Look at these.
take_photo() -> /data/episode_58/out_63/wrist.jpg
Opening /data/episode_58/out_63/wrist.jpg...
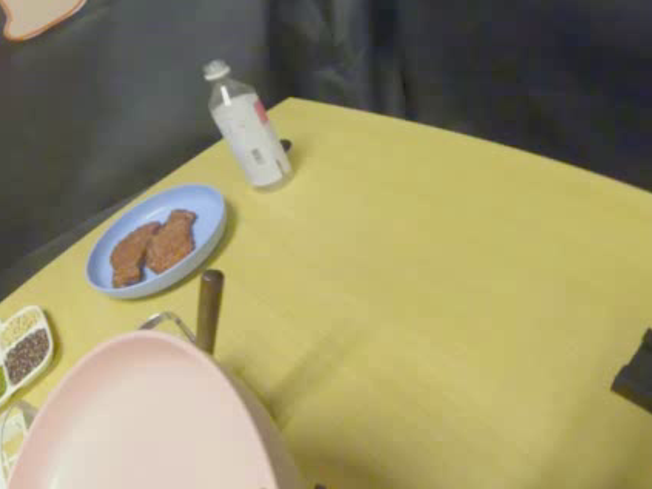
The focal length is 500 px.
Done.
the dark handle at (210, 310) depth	262 mm.
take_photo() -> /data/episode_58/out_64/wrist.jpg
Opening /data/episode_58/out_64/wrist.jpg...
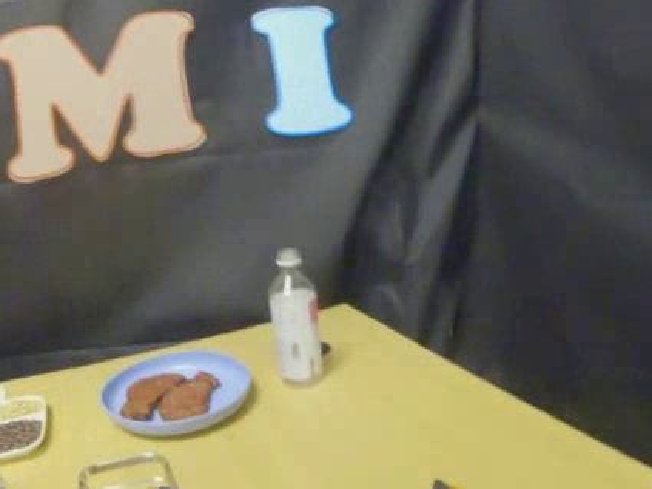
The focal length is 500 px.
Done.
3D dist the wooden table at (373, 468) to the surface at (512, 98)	902 mm.
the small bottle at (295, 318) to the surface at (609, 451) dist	403 mm.
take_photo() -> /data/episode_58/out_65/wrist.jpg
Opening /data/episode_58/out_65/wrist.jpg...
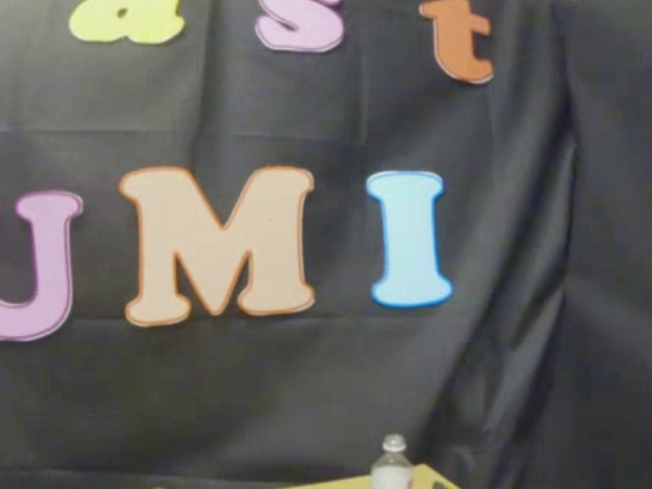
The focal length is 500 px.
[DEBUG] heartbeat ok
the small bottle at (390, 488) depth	608 mm.
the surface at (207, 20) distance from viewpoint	973 mm.
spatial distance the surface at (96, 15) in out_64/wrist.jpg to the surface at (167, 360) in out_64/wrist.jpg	722 mm.
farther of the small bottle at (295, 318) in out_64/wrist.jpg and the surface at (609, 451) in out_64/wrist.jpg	The small bottle at (295, 318) in out_64/wrist.jpg.
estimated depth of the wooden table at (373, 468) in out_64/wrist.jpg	437 mm.
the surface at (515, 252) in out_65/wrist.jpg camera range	1092 mm.
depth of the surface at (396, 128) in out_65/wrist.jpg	1092 mm.
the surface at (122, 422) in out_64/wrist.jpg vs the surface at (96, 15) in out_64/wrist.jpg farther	The surface at (96, 15) in out_64/wrist.jpg.
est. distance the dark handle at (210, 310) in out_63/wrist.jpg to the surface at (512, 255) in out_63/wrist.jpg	274 mm.
